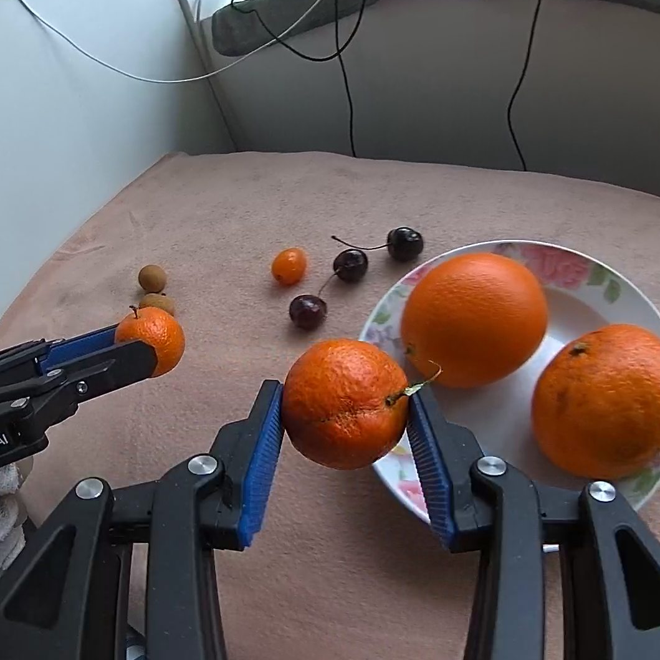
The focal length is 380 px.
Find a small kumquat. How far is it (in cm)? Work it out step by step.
Pixel: (289, 267)
Opposite edges: (289, 248), (289, 287)
Size in the image = 287 − 248 = 39 px
Real size ≈ 2.9 cm
Depth = focal length × real size ÷ size in the image = 380 × 2.9 ÷ 39 = 28.3 cm
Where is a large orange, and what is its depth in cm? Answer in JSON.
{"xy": [474, 318], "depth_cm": 15.9}
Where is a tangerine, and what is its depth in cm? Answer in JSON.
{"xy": [608, 399], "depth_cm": 11.4}
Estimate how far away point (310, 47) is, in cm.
45.1
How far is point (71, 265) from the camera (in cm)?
39.4
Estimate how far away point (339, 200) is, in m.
0.348
